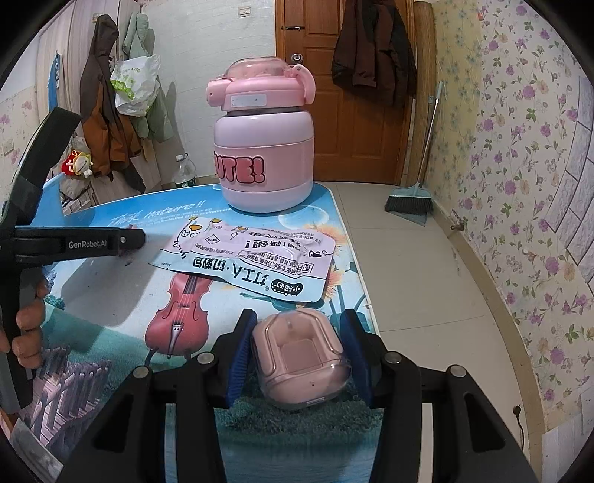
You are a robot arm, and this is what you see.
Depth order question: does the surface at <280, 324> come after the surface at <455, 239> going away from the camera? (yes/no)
no
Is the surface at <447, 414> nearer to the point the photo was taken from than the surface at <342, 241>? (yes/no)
yes
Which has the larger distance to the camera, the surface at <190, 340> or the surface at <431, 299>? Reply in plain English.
The surface at <431, 299> is more distant.
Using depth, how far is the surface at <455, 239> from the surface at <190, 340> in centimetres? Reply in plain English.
127.7 centimeters
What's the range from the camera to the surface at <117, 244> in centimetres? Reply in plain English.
12.3 centimeters or so.
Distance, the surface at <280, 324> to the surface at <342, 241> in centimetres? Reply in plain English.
Best guess: 10.9 centimeters.
